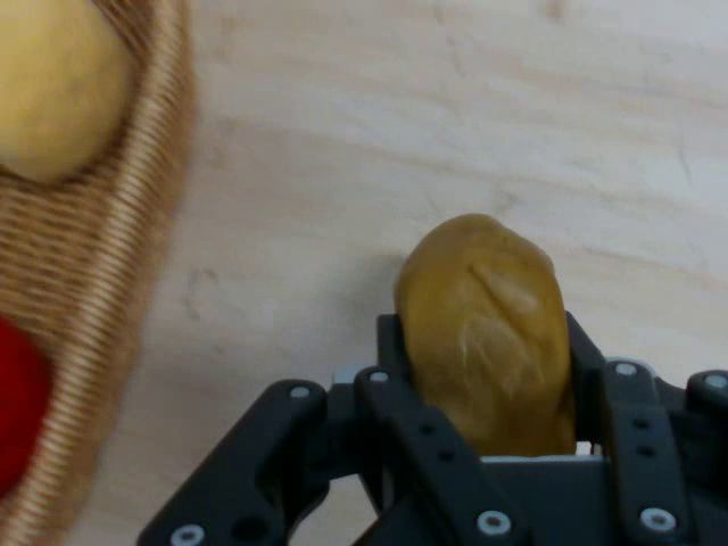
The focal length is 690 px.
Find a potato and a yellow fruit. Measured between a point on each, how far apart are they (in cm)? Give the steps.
Potato: at (488, 331), depth ≈ 16.2 cm
Yellow fruit: at (51, 85), depth ≈ 23.8 cm
Difference across the image ≈ 15.7 cm
Depth difference = 23.8 − 16.2 = 7.6 cm
Distance = √(difference across the image² + depth difference²) = √(15.7² + 7.6²) = 17.4 cm
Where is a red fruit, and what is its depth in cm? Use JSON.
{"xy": [17, 397], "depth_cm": 24.3}
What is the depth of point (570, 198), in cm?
26.9
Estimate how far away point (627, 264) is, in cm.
25.9
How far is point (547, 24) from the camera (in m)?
0.292
